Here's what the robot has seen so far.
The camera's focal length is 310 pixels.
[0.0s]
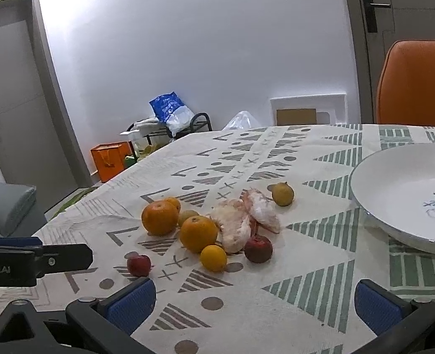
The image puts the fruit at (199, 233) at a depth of 29.6 cm.
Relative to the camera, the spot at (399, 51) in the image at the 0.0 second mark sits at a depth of 63.1 cm.
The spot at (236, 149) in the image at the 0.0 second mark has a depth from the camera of 55.2 cm.
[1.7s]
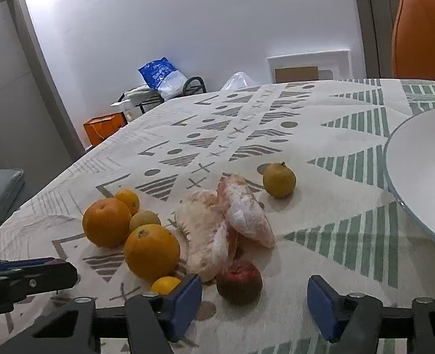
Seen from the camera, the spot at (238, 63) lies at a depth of 172.0 cm.
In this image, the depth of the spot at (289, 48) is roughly 153.8 cm.
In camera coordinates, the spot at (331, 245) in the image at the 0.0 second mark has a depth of 26.0 cm.
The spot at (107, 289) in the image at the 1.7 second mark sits 20.3 cm from the camera.
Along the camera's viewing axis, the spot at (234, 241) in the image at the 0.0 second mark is 29.0 cm out.
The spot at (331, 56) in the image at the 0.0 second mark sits 152.5 cm from the camera.
